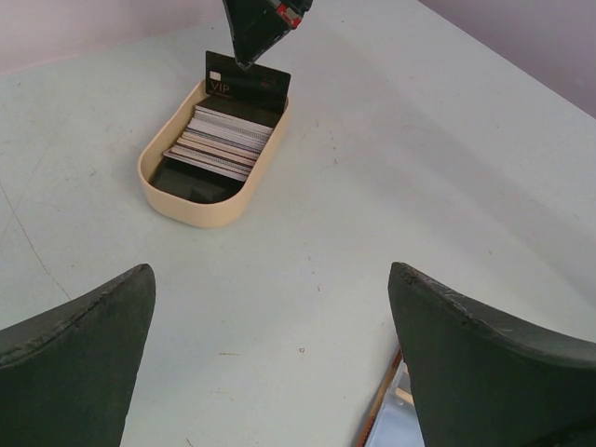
distance between the surface at (16, 345) and the surface at (408, 252) (mm): 353
sensor-to-surface at (16, 345) distance (mm): 72
depth order the surface at (391, 131) vs the surface at (214, 410) - farther: surface at (391, 131)
the surface at (408, 252) distance to camera (mm): 387
the surface at (34, 88) observed depth (mm): 444
estimated depth of the surface at (82, 303) (mm): 100
the surface at (45, 275) z distance from camera (mm): 322
